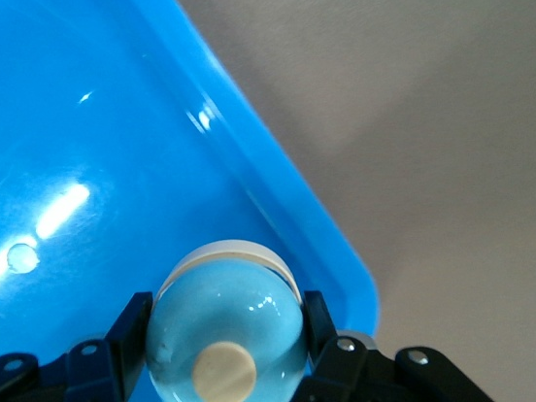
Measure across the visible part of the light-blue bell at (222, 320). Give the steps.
Real span ≈ 5.3 cm
Opposite edges: (149, 320), (303, 320)
Span in pixels = 303 - 149 = 154 px
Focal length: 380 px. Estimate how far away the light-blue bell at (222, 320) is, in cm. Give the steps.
Distance from the camera = focal length × real span / span in pixels = 380 × 5.3 / 154 = 13.1 cm
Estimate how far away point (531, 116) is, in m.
0.197
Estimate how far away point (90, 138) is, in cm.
18.1
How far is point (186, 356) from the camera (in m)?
0.120
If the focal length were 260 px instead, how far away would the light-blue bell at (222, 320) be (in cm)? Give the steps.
Distance from the camera = focal length × real span / span in pixels = 260 × 5.3 / 154 = 8.9 cm
